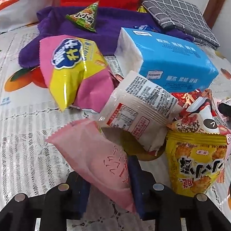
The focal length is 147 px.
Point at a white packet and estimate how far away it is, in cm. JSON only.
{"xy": [141, 109], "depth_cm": 13.1}
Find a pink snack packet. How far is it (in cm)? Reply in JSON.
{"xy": [98, 159], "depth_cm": 9.1}
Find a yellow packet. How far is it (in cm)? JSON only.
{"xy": [198, 163], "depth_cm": 9.5}
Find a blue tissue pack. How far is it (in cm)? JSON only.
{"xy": [169, 57], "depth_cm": 15.7}
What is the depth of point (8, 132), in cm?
12.8
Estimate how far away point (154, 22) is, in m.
0.339
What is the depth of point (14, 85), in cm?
16.2
